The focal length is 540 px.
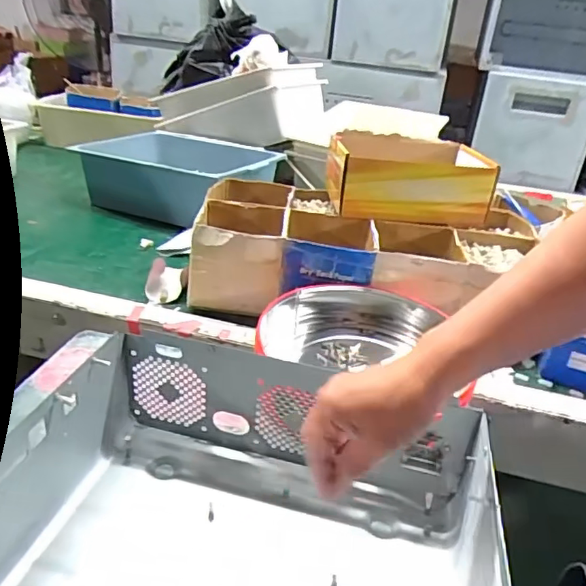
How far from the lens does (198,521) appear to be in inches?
17.66

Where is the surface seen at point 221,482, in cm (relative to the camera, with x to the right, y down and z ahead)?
(-6.4, 17.0, 48.7)

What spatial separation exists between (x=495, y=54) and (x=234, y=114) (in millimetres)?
860

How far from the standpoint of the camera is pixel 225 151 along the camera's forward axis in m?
1.21

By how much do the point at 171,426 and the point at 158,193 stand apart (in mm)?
654

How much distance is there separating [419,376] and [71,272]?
2.187ft

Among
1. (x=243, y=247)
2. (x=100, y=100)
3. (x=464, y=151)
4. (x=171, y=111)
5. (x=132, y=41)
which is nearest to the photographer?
(x=243, y=247)

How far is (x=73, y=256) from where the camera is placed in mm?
889

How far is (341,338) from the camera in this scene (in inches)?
27.63

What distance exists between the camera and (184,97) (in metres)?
1.26

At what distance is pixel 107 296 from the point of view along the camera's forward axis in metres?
0.75

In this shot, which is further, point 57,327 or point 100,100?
point 100,100

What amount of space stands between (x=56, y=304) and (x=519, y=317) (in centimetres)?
61.4

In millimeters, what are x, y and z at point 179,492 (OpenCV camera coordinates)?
(-99, 174, 473)

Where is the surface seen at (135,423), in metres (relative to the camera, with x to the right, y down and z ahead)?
(-0.156, 0.130, 0.538)

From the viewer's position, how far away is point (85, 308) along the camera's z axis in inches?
28.76

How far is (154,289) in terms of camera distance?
785 millimetres

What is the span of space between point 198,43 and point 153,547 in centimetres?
112.5

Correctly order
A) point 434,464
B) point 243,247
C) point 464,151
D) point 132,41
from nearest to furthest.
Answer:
point 434,464
point 243,247
point 464,151
point 132,41

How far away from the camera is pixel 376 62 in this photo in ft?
5.05

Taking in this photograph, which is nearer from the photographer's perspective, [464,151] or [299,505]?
[299,505]

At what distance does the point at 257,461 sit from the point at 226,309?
286mm

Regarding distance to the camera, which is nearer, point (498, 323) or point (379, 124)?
point (498, 323)
